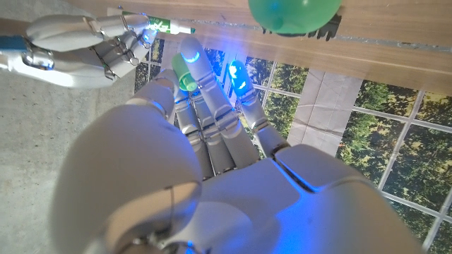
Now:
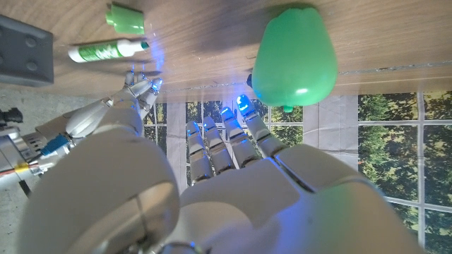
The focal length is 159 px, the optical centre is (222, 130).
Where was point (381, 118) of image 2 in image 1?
[376, 108]
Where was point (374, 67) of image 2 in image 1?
[397, 39]
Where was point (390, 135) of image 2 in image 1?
[377, 126]
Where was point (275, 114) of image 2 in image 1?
[276, 80]
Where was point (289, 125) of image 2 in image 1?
[287, 95]
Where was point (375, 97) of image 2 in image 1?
[378, 86]
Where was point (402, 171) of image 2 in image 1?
[375, 160]
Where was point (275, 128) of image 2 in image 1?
[272, 94]
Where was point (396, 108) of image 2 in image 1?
[394, 101]
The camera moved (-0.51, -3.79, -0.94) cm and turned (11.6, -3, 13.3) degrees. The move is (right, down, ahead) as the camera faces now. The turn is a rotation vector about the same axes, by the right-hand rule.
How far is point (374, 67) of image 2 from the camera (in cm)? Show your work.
In image 1: (397, 39)
Lens distortion: small, but non-square pixels can throw off triangulation
Depth by eye ≈ 24.8 cm
